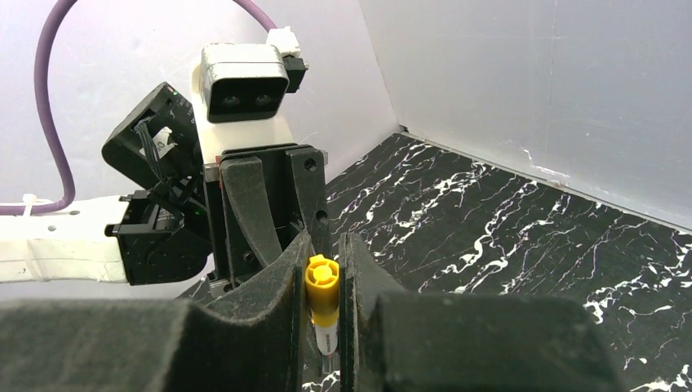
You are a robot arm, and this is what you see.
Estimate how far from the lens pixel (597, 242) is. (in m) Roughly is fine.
0.49 m

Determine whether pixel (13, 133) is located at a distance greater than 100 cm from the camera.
no

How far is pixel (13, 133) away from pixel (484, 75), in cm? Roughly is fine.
75 cm

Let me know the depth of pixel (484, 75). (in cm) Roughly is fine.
61 cm

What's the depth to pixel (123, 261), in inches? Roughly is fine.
11 in

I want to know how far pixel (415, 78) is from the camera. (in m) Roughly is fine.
0.76 m

